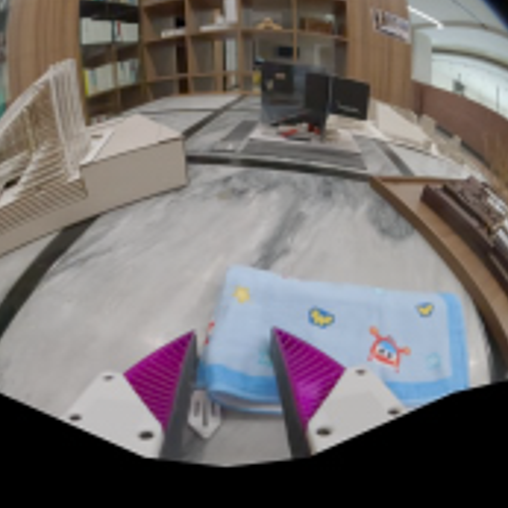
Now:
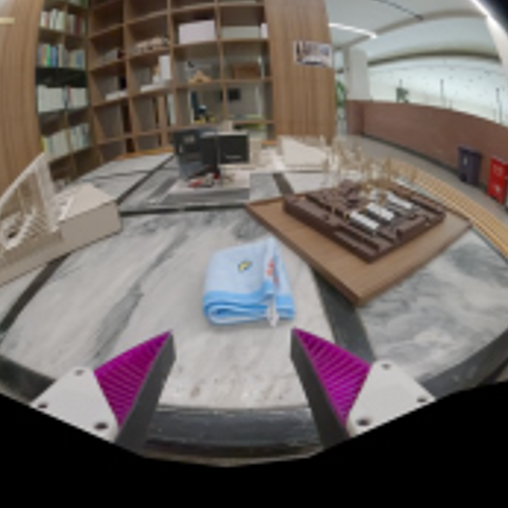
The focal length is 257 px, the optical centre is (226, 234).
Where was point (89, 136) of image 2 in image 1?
[138, 72]
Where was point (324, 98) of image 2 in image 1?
[399, 71]
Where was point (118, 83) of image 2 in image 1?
[175, 22]
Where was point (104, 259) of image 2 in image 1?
[158, 239]
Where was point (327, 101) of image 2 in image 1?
[402, 75]
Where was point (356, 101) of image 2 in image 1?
[417, 82]
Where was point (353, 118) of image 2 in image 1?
[413, 98]
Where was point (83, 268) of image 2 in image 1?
[119, 252]
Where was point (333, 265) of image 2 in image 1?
[496, 307]
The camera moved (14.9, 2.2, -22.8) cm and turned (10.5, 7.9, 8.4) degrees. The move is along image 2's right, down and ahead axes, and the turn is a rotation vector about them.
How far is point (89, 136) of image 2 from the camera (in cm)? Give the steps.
In image 1: (138, 72)
Lens distortion: too large to triangulate
Estimated depth ≈ 255.9 cm
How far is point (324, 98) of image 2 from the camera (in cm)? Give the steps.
In image 1: (399, 71)
Lens distortion: too large to triangulate
Estimated depth ≈ 238.7 cm
